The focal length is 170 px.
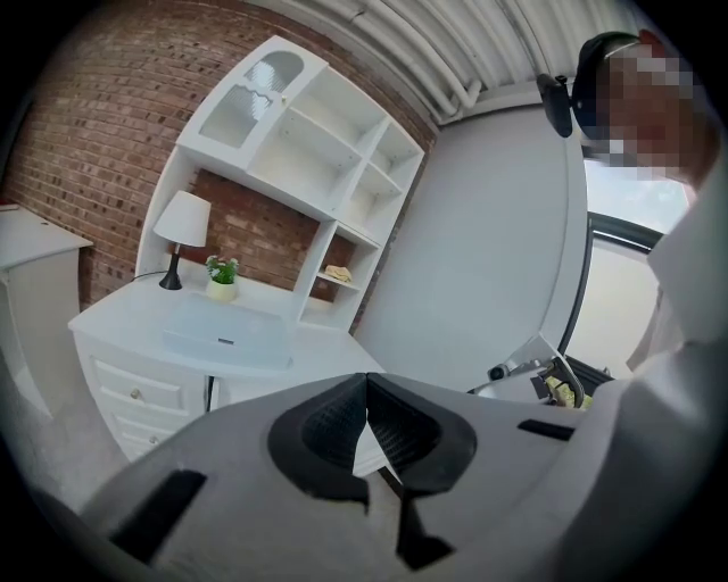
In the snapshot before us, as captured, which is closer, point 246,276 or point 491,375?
point 491,375

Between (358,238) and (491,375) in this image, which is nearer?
(491,375)

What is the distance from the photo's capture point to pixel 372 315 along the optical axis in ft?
4.184

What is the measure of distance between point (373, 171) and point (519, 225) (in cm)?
77.8

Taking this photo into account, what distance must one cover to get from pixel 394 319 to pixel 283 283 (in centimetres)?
73.0

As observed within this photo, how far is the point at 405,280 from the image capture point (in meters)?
1.129

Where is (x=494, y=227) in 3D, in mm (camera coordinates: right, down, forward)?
(681, -330, 754)

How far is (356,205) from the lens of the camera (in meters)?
0.993

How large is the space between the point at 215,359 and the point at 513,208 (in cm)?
135.5

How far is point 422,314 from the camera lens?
96.4cm

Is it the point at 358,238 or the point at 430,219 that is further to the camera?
the point at 430,219

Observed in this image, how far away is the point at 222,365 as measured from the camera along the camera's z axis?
33.7cm

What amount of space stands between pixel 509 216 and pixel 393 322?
922 millimetres

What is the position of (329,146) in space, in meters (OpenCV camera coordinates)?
(-0.167, -0.676, 0.656)

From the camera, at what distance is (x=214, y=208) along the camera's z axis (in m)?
0.647

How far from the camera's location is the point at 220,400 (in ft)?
1.097

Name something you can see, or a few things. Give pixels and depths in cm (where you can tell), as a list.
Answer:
- lamp (183, 222)
- small potted plant (222, 274): 56.5 cm

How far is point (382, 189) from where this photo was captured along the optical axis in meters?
0.905
